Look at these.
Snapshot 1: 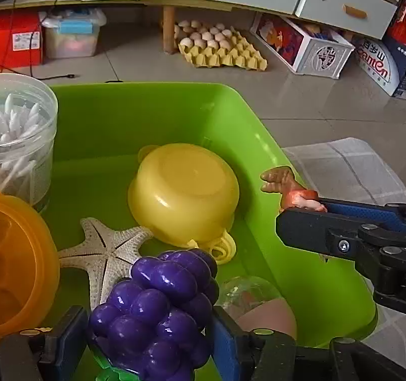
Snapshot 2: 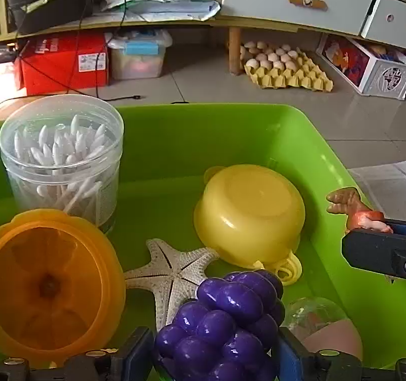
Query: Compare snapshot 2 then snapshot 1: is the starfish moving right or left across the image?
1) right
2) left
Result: 2
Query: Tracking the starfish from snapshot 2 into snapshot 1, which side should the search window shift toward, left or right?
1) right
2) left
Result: 2
